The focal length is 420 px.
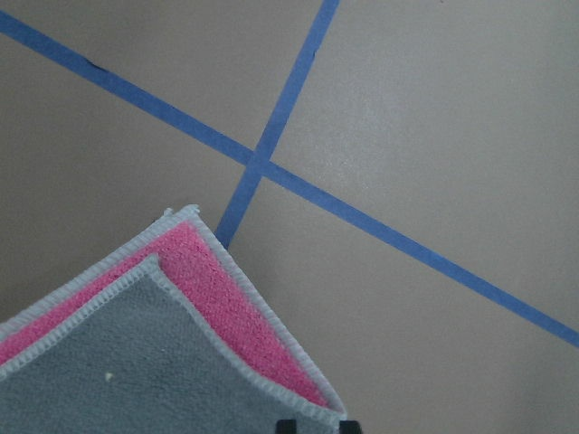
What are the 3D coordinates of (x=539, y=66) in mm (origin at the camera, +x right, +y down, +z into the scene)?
(199, -122, 333)

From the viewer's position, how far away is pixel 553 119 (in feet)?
1.075

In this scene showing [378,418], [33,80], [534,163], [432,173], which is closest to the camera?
[33,80]

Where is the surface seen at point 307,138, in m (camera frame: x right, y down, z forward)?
(0.010, -0.047, 0.248)

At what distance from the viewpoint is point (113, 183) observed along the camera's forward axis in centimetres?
20.5

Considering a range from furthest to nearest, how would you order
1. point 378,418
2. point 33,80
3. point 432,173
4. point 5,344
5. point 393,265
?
point 432,173
point 393,265
point 378,418
point 33,80
point 5,344

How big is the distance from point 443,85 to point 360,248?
0.449 ft

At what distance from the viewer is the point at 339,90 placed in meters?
0.262

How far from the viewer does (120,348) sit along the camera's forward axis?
0.189 metres

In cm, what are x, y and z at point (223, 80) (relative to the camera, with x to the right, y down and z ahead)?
(-3.7, -7.8, 23.6)

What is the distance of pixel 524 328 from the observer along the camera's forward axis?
0.917ft

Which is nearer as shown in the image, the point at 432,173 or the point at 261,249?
the point at 261,249

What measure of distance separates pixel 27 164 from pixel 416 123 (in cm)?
22.6

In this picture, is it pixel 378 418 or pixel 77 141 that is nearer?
pixel 77 141

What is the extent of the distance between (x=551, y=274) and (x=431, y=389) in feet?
0.423

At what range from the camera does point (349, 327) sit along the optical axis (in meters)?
0.234

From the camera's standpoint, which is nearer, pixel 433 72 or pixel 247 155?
pixel 247 155

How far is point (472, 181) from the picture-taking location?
11.30 inches

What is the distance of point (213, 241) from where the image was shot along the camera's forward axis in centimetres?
21.1

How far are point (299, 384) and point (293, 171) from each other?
0.377 feet

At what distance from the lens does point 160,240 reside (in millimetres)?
203

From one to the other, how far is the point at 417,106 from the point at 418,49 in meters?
0.043

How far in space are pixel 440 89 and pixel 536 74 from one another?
0.100 metres
